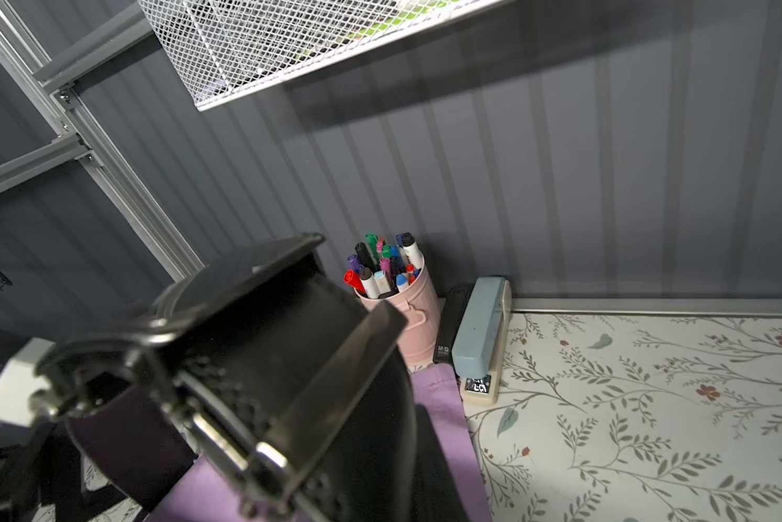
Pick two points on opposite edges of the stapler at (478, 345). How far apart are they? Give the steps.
Real size ≈ 14.1 cm
Opposite edges: (470, 401), (489, 277)
Size in pixels = √((489 - 470)² + (401 - 277)²) = 125 px
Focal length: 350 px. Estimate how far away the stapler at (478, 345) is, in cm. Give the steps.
Distance = focal length × real size / size in pixels = 350 × 14.1 / 125 = 39.5 cm
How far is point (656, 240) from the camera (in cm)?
38.8
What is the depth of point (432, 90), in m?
0.384
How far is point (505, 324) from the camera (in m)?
0.434
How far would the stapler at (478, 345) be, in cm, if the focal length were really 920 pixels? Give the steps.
Distance = focal length × real size / size in pixels = 920 × 14.1 / 125 = 103.8 cm
